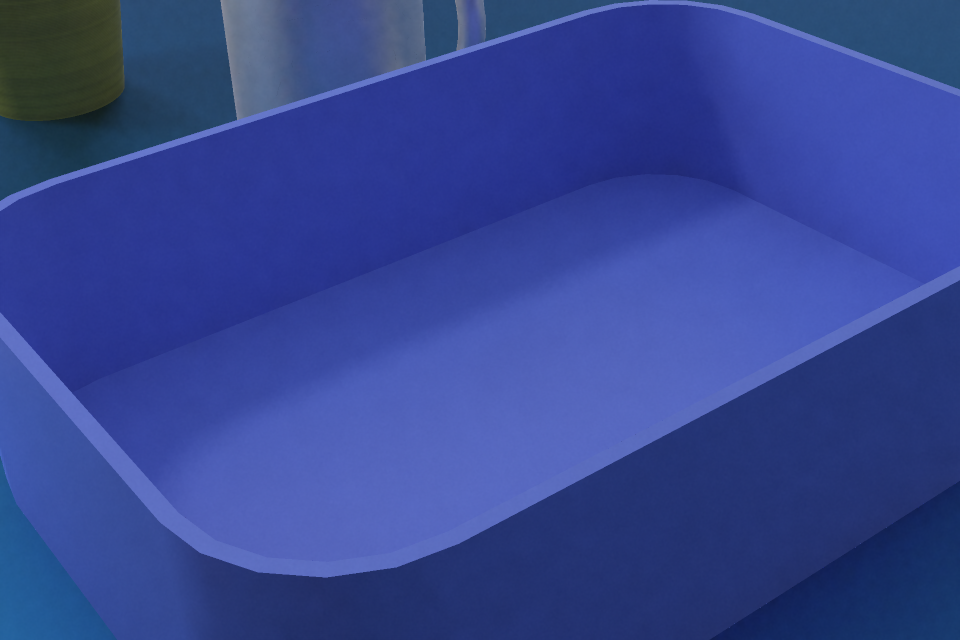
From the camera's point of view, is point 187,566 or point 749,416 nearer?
point 187,566

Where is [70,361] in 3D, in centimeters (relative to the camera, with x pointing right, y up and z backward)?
(-11.9, -1.2, -41.3)

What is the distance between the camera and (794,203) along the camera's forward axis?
0.487 meters

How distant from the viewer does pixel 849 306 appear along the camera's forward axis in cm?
44.2

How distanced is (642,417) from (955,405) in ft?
0.279

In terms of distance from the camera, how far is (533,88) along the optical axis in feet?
1.574

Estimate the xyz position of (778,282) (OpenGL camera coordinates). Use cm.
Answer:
(9.6, 1.2, -45.5)

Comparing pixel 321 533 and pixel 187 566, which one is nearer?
pixel 187 566

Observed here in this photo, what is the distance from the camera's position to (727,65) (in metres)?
0.488

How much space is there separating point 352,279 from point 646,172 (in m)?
0.124

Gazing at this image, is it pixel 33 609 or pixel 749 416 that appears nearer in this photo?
pixel 749 416

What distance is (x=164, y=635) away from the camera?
296mm

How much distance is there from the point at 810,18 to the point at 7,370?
0.444 metres

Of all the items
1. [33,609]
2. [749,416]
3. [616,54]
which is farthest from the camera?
[616,54]

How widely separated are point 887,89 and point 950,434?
0.126 m

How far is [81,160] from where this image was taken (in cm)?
55.6

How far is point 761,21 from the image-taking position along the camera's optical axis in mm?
470

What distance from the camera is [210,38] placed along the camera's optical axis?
2.166 ft

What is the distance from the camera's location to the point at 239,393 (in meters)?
0.414

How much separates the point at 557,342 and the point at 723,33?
13.1 cm

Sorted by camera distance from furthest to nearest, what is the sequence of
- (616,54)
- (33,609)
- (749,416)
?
(616,54) > (33,609) > (749,416)

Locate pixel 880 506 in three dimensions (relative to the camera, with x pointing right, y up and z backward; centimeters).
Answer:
(10.0, -4.6, -35.3)

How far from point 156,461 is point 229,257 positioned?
7.4cm
